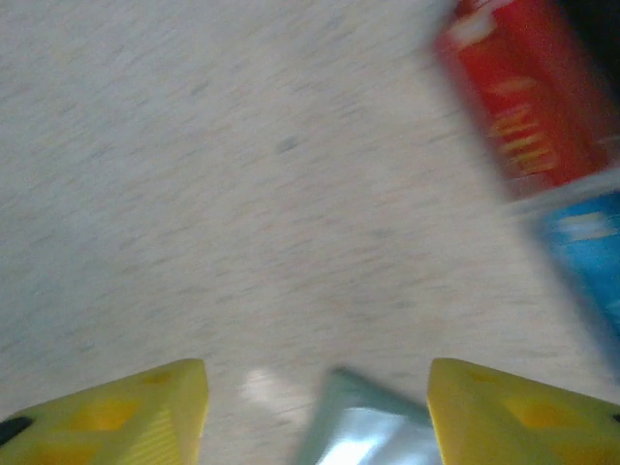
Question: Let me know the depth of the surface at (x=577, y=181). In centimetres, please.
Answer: Approximately 15.2 centimetres

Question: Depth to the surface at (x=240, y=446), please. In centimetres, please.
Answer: Approximately 21.8 centimetres

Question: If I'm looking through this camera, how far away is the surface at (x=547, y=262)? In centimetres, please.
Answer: Approximately 18.2 centimetres

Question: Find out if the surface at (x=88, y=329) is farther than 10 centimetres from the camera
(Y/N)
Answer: Y

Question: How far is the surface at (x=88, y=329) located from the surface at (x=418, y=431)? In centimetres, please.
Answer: Approximately 20.6 centimetres

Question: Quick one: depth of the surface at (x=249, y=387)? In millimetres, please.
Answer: Approximately 216 millimetres

